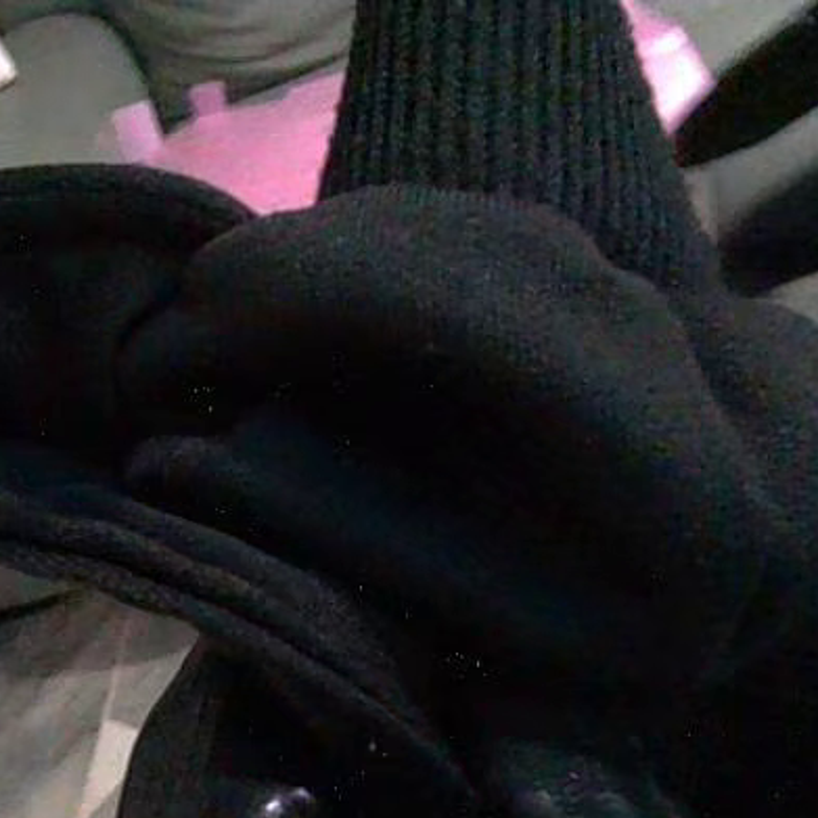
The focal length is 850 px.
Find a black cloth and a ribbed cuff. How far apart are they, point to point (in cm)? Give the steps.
Black cloth: at (450, 438), depth ≈ 6.2 cm
Ribbed cuff: at (519, 99), depth ≈ 7.2 cm
Gap in the image plane ≈ 3.1 cm
Depth gap = 7.2 − 6.2 = 1.0 cm
Distance = √(gap in the image plane² + depth gap²) = √(3.1² + 1.0²) = 3.3 cm
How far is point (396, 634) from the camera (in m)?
0.06
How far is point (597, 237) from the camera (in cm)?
7.1
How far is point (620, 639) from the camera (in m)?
0.06
